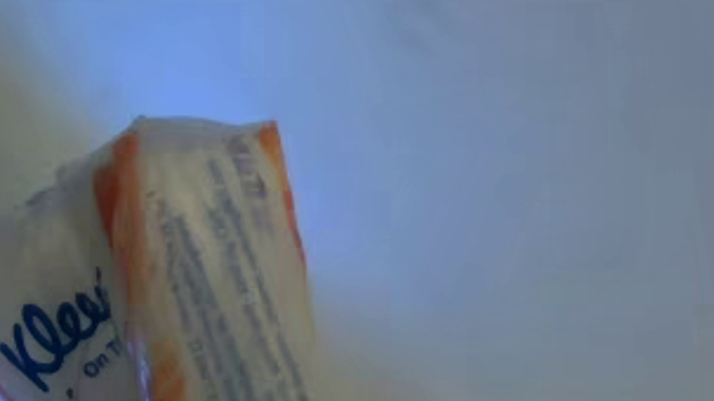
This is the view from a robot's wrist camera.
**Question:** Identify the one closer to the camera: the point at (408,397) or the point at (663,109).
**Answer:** The point at (663,109)

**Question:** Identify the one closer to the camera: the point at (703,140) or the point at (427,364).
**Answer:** The point at (703,140)

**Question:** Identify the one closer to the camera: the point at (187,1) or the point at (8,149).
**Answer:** The point at (187,1)

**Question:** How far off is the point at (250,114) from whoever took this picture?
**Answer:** Approx. 19.2 cm

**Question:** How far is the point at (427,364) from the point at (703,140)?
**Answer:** Approx. 9.5 cm

